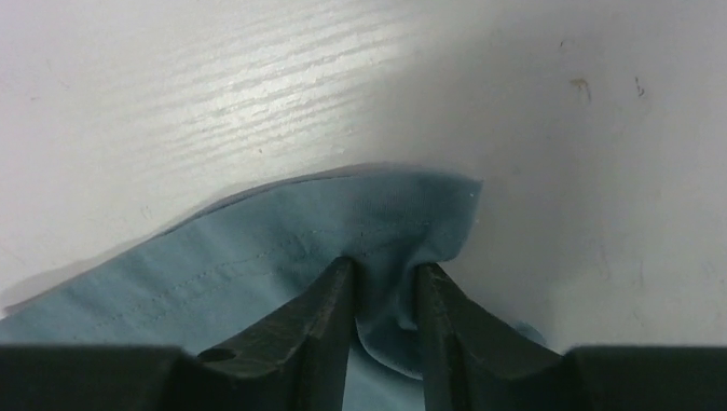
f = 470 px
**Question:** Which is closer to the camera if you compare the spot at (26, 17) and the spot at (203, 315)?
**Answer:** the spot at (26, 17)

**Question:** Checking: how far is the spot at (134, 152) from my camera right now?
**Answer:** about 14 cm

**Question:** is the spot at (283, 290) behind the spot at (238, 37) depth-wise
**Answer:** yes

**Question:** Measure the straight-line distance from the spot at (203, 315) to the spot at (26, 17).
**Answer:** about 10 cm

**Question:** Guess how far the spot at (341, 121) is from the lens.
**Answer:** about 13 cm

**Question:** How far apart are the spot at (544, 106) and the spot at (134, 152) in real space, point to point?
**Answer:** about 12 cm

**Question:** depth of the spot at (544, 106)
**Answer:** about 12 cm

